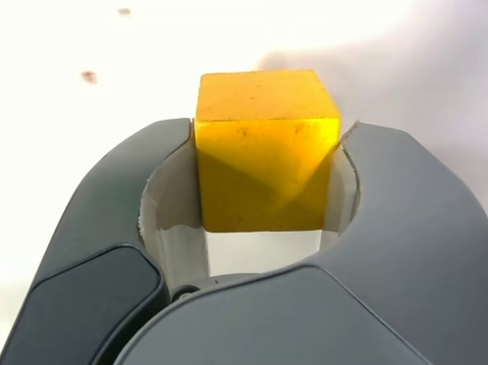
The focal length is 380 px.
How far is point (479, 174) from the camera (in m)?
0.203
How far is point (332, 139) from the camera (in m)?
0.098
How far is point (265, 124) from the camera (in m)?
0.098
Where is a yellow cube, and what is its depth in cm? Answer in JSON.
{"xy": [265, 147], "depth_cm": 10.1}
